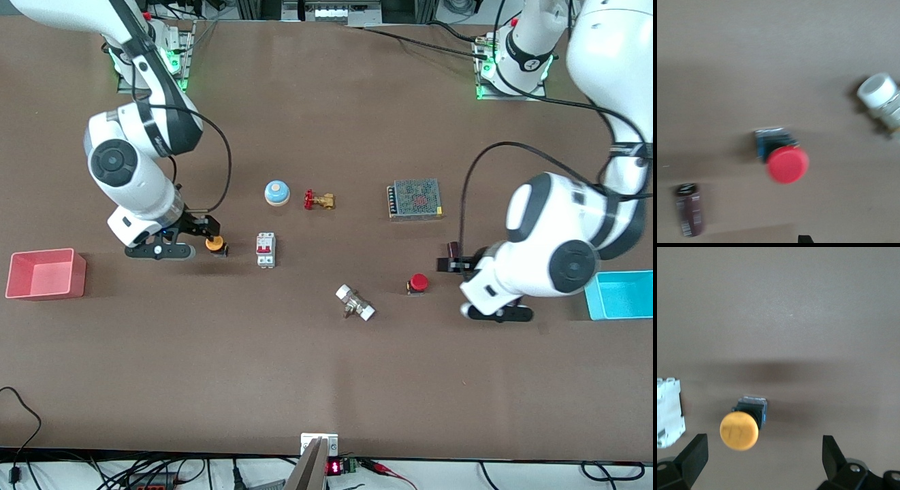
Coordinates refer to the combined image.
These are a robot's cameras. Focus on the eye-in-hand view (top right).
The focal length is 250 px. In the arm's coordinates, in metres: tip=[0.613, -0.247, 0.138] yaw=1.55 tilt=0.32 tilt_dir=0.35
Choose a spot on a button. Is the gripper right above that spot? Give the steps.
Button: pixel (786, 163)
Where the gripper would land: (718, 154)
Gap right in the image ≈ 0.065 m
Gap up in the image ≈ 0.015 m, ignoring height (the point only appears below the landing spot because of the viewpoint)
Image right, in the arm's axes = (cos(yaw), sin(yaw)) = (cos(1.55), sin(1.55)) = (0.021, 1.000)
Image up, in the arm's axes = (-sin(yaw), cos(yaw)) = (-1.000, 0.021)
Move = gap right × image right + gap up × image up = 0.065 × (0.021, 1.000) + 0.015 × (-1.000, 0.021) = (-0.014, 0.065) m
New position = tip + move = (0.613, -0.247) + (-0.014, 0.065) = (0.599, -0.182) m
Distance to move = √((-0.014)² + 0.065²) = 0.066 m
Lined up (within 0.02 m)? 0.066 ≥ 0.02, so no
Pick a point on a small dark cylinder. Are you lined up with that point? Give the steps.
Small dark cylinder: pixel (690, 211)
Where the gripper would land: (718, 154)
Gap right in the image ≈ -0.040 m
Gap up in the image ≈ -0.065 m
Image right, in the arm's axes = (cos(yaw), sin(yaw)) = (cos(1.55), sin(1.55)) = (0.021, 1.000)
Image up, in the arm's axes = (-sin(yaw), cos(yaw)) = (-1.000, 0.021)
Move = gap right × image right + gap up × image up = -0.040 × (0.021, 1.000) + (-0.065) × (-1.000, 0.021) = (0.064, -0.041) m
New position = tip + move = (0.613, -0.247) + (0.064, -0.041) = (0.677, -0.288) m
Distance to move = √(0.064² + (-0.041)²) = 0.076 m
Lined up (within 0.02 m)? 0.076 ≥ 0.02, so no
